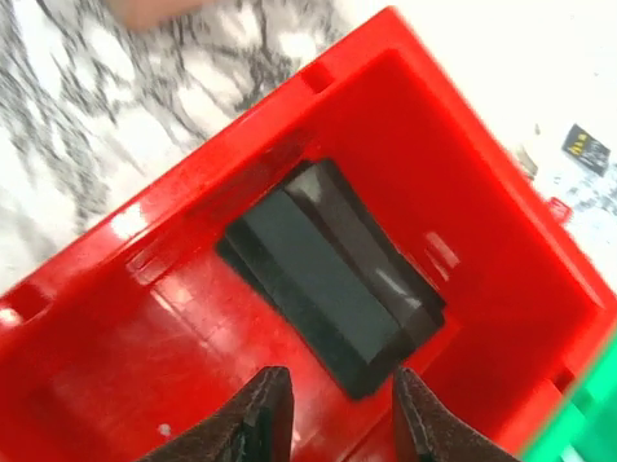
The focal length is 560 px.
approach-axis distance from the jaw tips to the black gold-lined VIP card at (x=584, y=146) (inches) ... 5.9
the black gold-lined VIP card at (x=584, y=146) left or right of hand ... right
